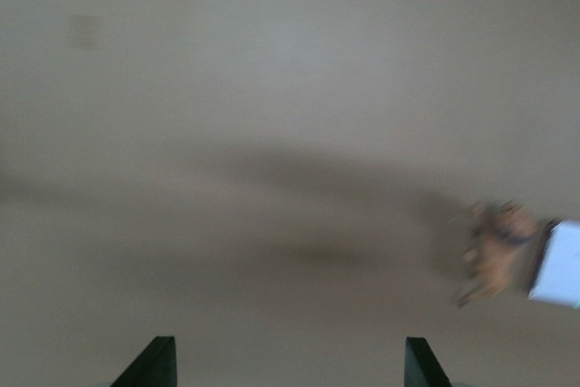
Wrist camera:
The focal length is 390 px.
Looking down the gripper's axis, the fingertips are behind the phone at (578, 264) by 24 cm.
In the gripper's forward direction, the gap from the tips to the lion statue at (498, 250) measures 22 cm.
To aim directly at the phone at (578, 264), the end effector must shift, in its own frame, down.
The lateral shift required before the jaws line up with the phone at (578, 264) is 29 cm right.
